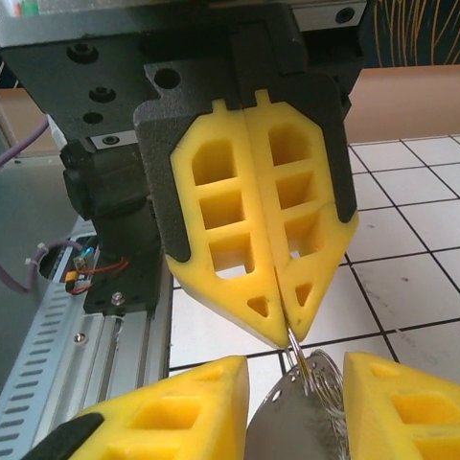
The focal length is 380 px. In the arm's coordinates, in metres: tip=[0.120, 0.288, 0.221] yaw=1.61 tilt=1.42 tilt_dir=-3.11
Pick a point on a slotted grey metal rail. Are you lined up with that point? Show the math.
Slotted grey metal rail: at (125, 363)
Spot straight below the gripper: below the image
Offset right in the image ≈ -0.144 m
Offset up in the image ≈ 0.152 m
Image right, in the arm's axes = (cos(yaw), sin(yaw)) = (cos(1.61), sin(1.61)) = (-0.039, 0.999)
Image up, in the arm's axes = (-sin(yaw), cos(yaw)) = (-0.999, -0.039)
Move = offset right * image right + offset up * image up = -0.144 * (-0.039, 0.999) + 0.152 * (-0.999, -0.039) = (-0.146, -0.150) m
New position = tip + move = (0.120, 0.288) + (-0.146, -0.150) = (-0.026, 0.138) m
Distance to move = sqrt((-0.146)^2 + (-0.150)^2) = 0.209 m
Lined up (within 0.02 m)? 0.209 >= 0.02, so no
